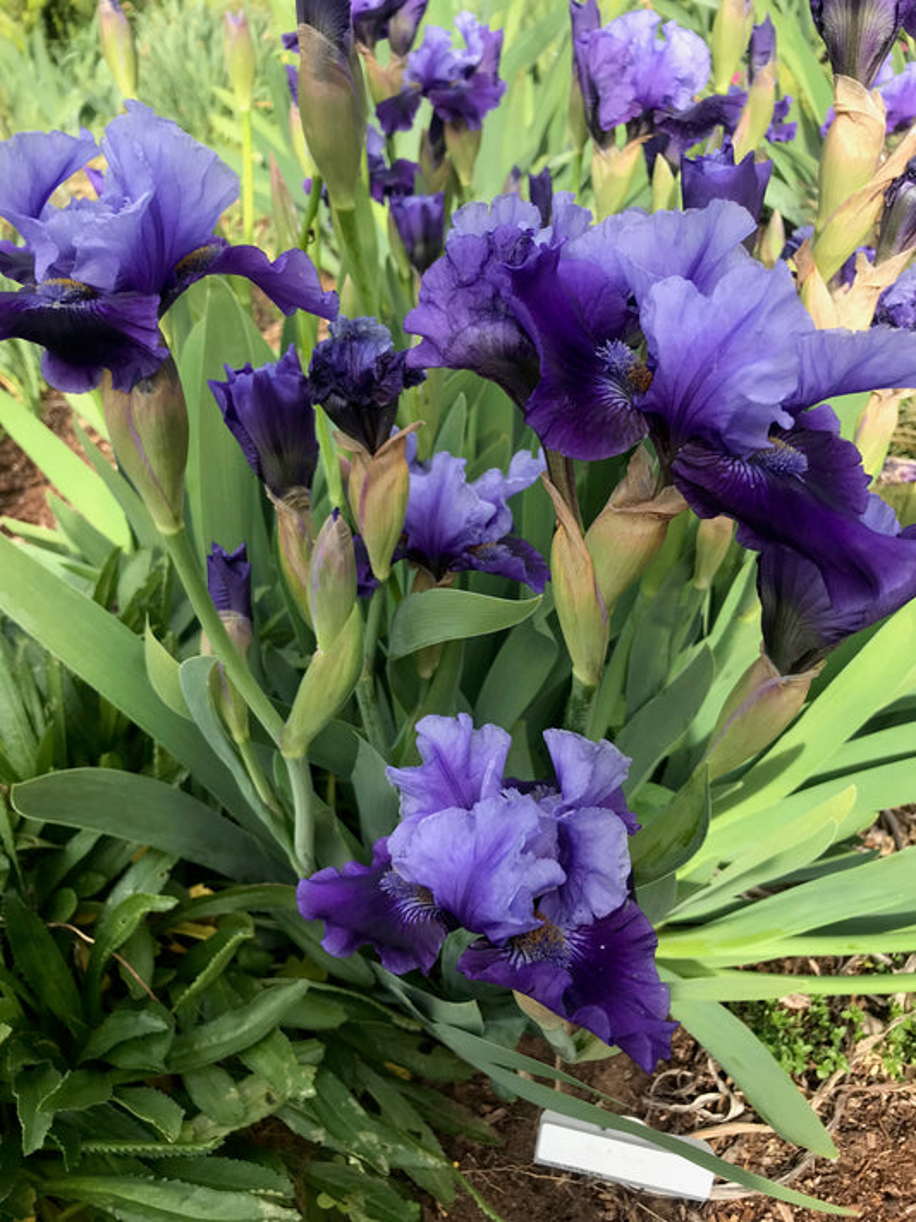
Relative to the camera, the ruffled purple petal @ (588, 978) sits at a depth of 41.1 centimeters.
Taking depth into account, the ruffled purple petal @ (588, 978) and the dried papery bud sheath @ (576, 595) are 11.3 centimeters apart.
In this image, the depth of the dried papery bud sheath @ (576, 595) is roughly 40.5 centimeters.
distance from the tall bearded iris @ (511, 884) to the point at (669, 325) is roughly 15.7 centimeters
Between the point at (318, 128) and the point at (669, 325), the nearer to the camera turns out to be the point at (669, 325).
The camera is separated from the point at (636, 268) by 34.2 centimeters.
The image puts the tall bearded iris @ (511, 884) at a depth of 38.5 centimeters.
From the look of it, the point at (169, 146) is 36.2 centimeters from the camera.
